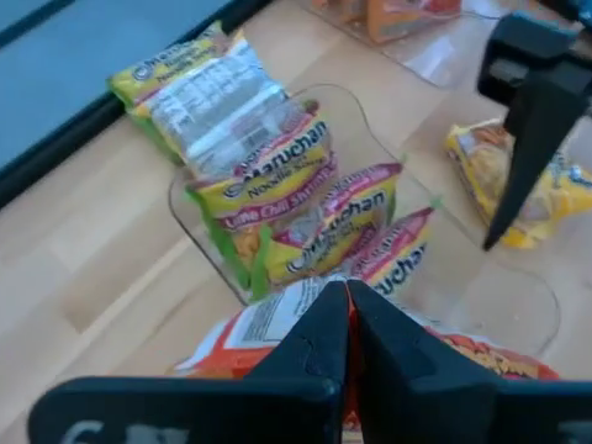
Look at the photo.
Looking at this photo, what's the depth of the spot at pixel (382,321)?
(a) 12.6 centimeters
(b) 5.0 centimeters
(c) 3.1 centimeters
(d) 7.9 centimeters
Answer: d
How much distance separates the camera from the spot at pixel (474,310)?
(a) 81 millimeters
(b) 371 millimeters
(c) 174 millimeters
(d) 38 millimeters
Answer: b
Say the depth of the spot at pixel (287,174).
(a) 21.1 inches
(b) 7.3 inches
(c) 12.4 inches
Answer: c
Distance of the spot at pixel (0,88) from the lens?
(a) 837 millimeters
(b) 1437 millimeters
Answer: b
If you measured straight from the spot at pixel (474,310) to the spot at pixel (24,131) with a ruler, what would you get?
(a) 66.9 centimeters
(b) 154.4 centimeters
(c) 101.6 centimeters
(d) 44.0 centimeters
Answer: b
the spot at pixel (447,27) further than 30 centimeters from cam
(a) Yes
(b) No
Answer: a
